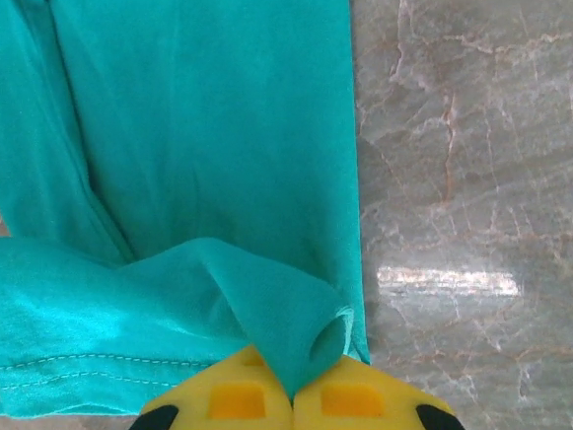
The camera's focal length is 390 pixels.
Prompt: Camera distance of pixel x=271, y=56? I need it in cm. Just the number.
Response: 15

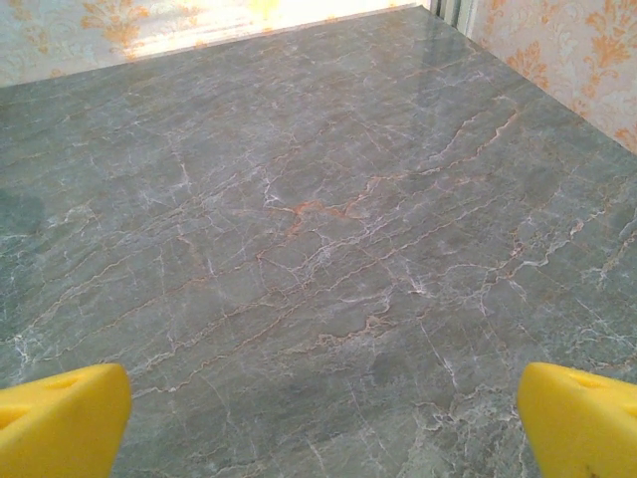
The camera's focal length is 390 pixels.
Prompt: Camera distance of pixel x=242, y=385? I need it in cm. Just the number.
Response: 16

